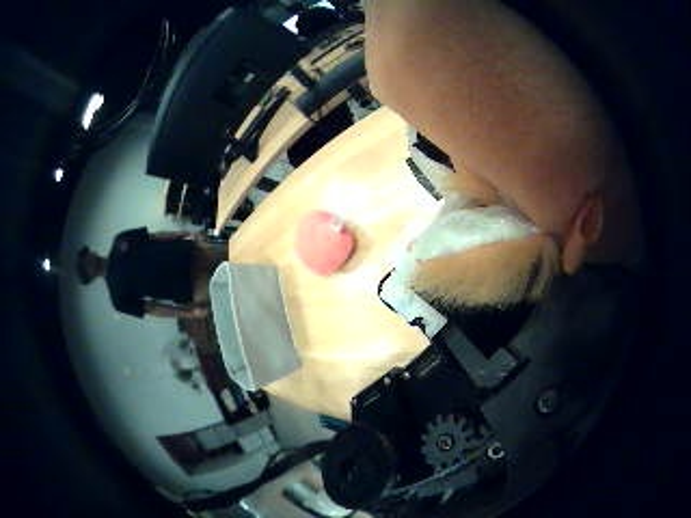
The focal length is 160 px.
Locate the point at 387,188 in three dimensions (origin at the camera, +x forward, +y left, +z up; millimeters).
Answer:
(307, -87, 133)

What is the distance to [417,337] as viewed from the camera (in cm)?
25.6

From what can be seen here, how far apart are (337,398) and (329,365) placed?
10.3 cm

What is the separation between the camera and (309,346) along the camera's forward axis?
0.398 metres

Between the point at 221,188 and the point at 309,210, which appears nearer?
the point at 309,210

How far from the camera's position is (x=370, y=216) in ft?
1.070

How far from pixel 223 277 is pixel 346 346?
1.455 ft

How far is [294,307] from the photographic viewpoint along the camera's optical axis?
43.7 cm

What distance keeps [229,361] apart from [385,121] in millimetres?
840

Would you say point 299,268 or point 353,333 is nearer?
point 353,333

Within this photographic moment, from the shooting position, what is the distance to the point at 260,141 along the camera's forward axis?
1.770 ft

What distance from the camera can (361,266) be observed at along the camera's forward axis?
0.330m

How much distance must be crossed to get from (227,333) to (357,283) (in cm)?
49.1

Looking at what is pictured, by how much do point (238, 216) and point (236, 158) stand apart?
5.732ft

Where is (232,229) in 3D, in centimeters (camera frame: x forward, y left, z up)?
(237.7, 188.0, 42.0)

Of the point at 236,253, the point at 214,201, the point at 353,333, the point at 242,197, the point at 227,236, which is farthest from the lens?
the point at 227,236

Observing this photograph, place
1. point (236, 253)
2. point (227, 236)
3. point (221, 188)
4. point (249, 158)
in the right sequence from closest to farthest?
point (249, 158) → point (236, 253) → point (221, 188) → point (227, 236)

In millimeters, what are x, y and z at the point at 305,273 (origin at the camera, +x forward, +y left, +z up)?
(419, 101, -48)

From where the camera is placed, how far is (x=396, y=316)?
28.3cm

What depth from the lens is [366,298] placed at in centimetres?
31.9

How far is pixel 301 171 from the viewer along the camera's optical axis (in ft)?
1.518

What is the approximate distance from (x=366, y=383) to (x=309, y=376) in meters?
0.187

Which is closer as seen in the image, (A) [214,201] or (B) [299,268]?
(B) [299,268]
